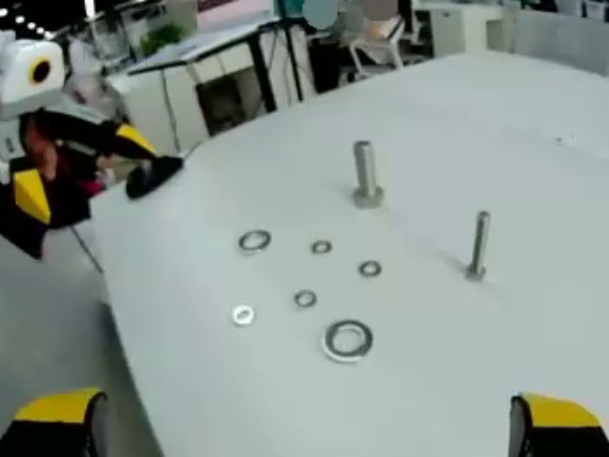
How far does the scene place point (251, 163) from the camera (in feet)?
1.72

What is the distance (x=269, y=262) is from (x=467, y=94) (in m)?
0.55

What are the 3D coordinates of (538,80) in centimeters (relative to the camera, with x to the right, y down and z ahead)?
(55.9, -35.5, 69.5)

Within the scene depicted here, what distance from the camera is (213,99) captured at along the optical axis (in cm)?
266.5

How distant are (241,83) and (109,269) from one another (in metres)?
2.55

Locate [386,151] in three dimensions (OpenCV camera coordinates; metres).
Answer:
(0.110, -0.103, 0.477)

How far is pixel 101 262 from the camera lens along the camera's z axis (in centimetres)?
38.7

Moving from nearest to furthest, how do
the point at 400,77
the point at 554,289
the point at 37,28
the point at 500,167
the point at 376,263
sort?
the point at 554,289
the point at 376,263
the point at 500,167
the point at 400,77
the point at 37,28

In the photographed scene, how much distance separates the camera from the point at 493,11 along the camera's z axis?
2632 mm

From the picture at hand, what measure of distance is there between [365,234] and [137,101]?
2210mm

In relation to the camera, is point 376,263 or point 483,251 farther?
point 376,263

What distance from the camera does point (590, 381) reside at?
0.555 ft

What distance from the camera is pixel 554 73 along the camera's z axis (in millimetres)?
741

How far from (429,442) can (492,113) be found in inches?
21.38

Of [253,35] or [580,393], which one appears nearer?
[580,393]

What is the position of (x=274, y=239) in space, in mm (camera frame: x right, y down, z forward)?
(-30, 11, 359)

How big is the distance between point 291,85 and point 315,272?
220.5 centimetres

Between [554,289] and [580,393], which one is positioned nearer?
[580,393]

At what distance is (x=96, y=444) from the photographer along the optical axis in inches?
2.80

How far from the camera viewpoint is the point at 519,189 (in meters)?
0.35

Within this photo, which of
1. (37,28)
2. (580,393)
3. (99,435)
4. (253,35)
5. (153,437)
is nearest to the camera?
(99,435)

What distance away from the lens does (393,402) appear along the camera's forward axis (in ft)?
0.66

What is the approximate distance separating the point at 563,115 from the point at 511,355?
1.724 ft
